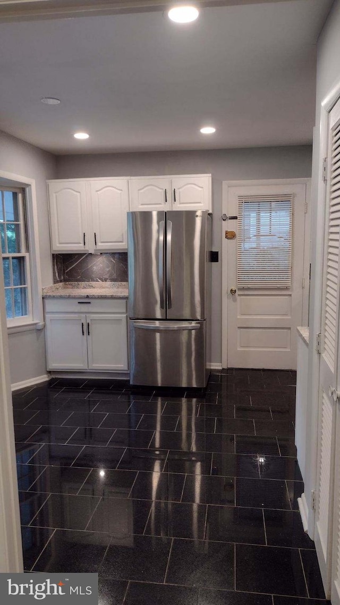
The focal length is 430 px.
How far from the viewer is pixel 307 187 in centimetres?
465

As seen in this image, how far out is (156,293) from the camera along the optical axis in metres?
4.27

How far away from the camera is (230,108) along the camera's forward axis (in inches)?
131

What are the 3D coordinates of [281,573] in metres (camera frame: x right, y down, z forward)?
(0.50, 1.21, 1.91)

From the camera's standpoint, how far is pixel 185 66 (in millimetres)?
2527

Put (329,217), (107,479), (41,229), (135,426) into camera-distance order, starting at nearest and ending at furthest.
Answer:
(329,217) < (107,479) < (135,426) < (41,229)

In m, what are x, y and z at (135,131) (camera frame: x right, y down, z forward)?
(-0.32, -1.58, 3.93)

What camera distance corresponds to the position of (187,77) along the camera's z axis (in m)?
2.70

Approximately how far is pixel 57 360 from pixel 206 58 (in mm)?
3441

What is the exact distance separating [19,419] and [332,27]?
3.49m

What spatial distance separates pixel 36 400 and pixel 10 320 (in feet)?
2.91

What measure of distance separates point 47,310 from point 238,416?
2.38 metres

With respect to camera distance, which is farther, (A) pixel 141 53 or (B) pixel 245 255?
(B) pixel 245 255

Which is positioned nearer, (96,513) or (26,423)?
(96,513)

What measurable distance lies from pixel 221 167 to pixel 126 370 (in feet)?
8.20

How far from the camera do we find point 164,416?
3.70 meters

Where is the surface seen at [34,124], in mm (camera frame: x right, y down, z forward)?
(-1180, -1549, 3695)

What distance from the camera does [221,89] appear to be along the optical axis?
2.91m

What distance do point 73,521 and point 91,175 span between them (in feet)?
12.6

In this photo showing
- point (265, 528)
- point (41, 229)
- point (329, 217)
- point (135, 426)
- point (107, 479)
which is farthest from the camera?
point (41, 229)

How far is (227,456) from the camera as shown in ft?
9.75

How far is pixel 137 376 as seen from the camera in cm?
442

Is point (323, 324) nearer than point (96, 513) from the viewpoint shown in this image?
Yes
